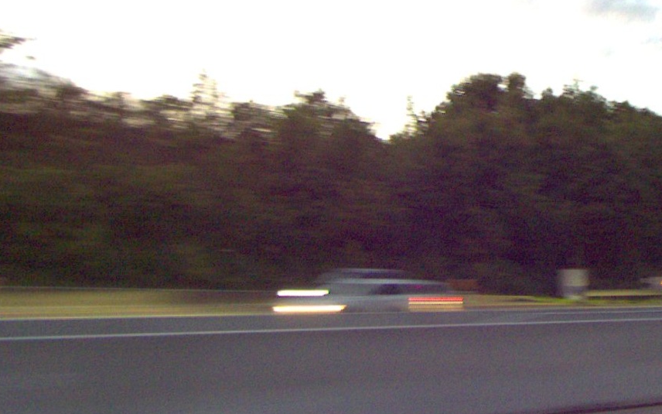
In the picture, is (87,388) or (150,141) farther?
(150,141)

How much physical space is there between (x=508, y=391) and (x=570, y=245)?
128 ft

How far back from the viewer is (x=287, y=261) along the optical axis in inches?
1457

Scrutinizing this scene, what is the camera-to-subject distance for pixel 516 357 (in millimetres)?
6768

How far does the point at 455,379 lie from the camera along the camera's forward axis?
21.3ft

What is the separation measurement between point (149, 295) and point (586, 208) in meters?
25.1

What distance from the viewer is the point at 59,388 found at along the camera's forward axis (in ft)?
17.5

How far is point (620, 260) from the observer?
4515 centimetres

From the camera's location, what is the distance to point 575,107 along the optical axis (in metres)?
49.2

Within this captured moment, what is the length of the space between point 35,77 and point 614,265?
34.1 meters

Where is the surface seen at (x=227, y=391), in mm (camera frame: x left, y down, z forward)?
(750, 1319, 5748)

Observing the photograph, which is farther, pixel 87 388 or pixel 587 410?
pixel 587 410

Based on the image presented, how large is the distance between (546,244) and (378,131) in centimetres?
1307

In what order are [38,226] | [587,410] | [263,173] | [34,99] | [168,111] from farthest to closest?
[168,111]
[263,173]
[34,99]
[38,226]
[587,410]

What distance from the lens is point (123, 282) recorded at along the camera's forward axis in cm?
3307

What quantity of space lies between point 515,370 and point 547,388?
1.21ft

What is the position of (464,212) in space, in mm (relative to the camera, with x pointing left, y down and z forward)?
(-7124, 251, 40013)

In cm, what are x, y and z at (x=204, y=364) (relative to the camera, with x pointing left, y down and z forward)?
(91, 111, 572)

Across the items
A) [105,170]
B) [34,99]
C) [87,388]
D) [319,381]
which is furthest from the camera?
[34,99]

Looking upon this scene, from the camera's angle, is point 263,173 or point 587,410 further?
point 263,173

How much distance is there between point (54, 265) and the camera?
32.8m

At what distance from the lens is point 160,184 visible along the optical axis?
35.7 m

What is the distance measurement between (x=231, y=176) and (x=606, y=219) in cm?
2274
